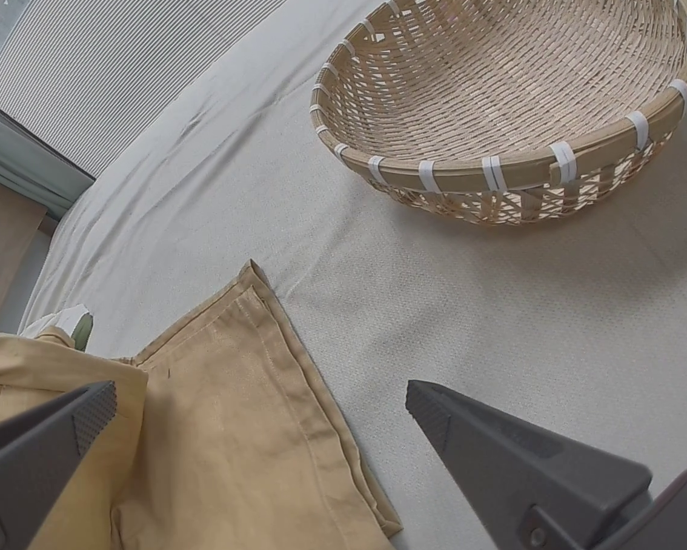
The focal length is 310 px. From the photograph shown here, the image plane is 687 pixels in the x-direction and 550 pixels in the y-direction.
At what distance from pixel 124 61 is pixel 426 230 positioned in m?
1.251

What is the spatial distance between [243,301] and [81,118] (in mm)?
1279

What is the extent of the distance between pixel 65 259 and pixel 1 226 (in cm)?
53.1

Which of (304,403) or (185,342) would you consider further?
(185,342)

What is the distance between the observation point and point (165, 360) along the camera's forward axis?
29.2 cm

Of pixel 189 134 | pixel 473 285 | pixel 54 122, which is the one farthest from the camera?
pixel 54 122

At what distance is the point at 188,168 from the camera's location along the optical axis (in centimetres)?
46.6

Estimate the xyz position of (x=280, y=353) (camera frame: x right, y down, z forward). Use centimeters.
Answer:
(-4.6, 6.0, 23.3)

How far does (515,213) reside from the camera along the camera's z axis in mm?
154

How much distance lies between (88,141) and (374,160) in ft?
4.586

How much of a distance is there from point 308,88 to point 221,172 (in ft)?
0.575

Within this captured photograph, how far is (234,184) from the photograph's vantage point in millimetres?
374

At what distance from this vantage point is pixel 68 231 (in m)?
0.809

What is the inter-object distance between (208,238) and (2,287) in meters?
1.061

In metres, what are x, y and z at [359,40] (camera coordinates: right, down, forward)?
(0.026, -0.213, 0.247)

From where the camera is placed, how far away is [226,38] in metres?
0.882

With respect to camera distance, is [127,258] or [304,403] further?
[127,258]

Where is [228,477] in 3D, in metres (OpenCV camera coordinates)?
(-0.078, 0.158, 0.211)

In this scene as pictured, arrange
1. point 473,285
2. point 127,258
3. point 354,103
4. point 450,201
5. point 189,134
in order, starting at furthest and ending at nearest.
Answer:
1. point 189,134
2. point 127,258
3. point 354,103
4. point 473,285
5. point 450,201

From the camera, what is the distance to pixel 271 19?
0.706 metres

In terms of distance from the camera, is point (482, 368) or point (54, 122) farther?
point (54, 122)

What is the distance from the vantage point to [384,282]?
0.218 meters

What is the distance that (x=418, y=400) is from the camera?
0.098 m
